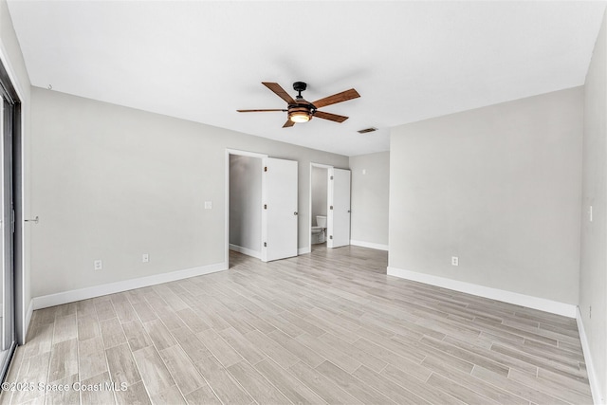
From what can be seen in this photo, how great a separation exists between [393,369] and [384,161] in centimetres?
499

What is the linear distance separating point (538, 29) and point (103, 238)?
4.67 meters

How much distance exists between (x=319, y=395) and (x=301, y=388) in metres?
0.13

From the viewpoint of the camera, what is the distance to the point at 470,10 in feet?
5.24

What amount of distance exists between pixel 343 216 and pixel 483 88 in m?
4.31

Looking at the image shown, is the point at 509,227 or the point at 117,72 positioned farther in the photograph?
the point at 509,227

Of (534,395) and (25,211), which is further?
(25,211)

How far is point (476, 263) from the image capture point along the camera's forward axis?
3.29m

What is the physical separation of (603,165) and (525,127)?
1.65 metres

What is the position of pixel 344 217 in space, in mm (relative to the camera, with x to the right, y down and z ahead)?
(1082, 398, 6645)

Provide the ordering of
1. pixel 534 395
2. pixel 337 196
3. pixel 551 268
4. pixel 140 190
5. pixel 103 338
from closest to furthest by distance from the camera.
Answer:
pixel 534 395 < pixel 103 338 < pixel 551 268 < pixel 140 190 < pixel 337 196

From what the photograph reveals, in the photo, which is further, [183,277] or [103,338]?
[183,277]

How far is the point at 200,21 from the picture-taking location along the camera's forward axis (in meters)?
1.72

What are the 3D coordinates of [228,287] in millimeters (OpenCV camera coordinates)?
(-1039, 1176, 3492)

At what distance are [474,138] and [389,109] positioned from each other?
1169 mm

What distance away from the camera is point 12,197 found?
6.88 feet

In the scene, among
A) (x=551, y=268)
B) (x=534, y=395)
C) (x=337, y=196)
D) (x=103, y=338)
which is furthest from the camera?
(x=337, y=196)

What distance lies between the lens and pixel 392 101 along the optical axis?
120 inches

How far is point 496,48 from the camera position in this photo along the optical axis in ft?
6.50

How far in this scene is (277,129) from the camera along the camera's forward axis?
4281mm

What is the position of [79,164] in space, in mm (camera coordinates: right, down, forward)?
(-2658, -450, 3004)

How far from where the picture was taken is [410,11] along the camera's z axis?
1.60m

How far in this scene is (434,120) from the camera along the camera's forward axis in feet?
12.0
